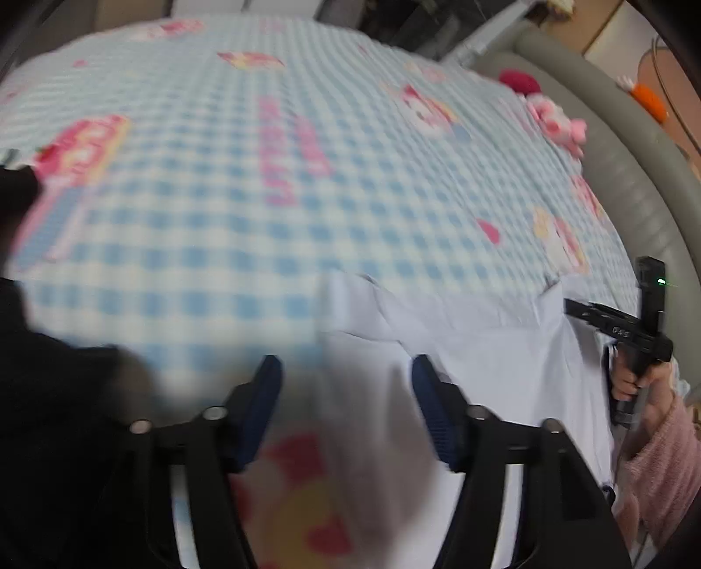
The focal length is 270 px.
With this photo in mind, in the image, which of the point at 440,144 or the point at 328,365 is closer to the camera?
the point at 328,365

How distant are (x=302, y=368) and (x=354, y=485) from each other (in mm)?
72

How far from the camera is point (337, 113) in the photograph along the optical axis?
0.955 feet

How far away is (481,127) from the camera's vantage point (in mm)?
451

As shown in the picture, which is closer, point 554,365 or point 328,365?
point 328,365

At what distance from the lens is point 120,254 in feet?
0.425

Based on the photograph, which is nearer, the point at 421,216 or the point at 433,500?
the point at 433,500

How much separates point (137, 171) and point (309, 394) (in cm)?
22.1

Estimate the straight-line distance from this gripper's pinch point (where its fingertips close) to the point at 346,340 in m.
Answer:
0.028

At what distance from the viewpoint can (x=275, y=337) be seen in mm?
146

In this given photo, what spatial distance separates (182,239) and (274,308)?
79 mm

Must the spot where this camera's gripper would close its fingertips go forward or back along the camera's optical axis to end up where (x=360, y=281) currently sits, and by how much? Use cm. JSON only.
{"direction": "forward", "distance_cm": 5.4}

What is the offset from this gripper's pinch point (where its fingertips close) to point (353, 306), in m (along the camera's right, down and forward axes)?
(0.006, -0.024, 0.043)

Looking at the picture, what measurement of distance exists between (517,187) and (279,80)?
0.429 metres

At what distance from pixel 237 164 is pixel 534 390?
1.083ft

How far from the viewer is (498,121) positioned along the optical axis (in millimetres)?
472

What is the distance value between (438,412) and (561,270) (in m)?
0.411

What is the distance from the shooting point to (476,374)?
17.9 cm

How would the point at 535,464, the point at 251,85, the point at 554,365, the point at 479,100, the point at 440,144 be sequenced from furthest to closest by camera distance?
the point at 479,100, the point at 440,144, the point at 251,85, the point at 554,365, the point at 535,464

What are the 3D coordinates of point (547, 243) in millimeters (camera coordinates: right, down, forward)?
(329, -75, 342)

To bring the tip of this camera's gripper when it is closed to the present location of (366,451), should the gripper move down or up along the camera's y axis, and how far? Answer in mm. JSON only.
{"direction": "down", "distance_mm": 52}

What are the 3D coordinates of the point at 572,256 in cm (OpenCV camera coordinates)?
(40.4, -5.9, 34.9)

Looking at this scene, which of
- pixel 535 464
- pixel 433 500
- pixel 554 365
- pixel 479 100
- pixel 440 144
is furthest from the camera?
pixel 479 100

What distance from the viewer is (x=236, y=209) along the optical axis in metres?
0.178

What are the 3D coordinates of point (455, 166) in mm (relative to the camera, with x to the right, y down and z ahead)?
(159, -177, 336)

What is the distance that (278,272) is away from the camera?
6.56 inches

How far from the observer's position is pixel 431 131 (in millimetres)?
370
